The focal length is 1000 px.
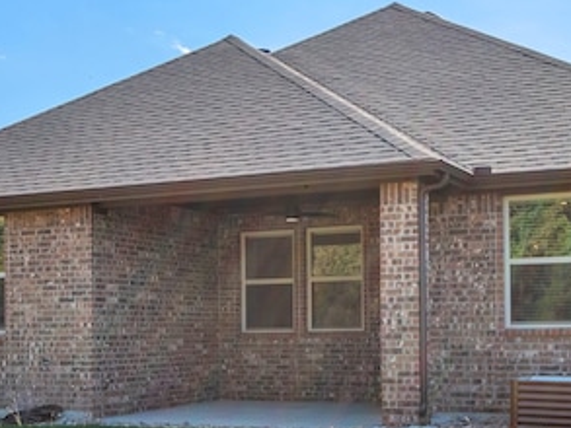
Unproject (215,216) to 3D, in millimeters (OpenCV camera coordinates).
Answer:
(-1088, 47, 15474)

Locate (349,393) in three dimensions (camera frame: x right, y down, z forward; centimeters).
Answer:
(93, 261, 1444)

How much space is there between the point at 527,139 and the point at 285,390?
5187mm

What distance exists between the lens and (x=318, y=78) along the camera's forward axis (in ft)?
52.7

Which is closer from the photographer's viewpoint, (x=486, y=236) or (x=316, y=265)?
(x=486, y=236)

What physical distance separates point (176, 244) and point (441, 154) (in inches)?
175

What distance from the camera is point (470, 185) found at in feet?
39.4

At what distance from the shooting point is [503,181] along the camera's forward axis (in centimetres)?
1177

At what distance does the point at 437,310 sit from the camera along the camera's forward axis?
40.2ft

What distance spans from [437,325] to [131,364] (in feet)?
13.9

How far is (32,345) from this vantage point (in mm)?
13316

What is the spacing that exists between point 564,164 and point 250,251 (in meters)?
5.45

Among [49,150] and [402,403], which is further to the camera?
[49,150]

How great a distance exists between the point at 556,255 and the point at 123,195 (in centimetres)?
535

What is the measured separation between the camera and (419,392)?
1127cm

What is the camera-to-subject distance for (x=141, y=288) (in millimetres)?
13793

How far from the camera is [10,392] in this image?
530 inches

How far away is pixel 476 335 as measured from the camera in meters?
12.1

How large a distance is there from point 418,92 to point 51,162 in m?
5.45

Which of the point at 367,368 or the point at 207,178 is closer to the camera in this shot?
the point at 207,178

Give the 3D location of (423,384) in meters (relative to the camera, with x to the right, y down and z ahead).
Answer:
(1.57, 1.93, 11.31)
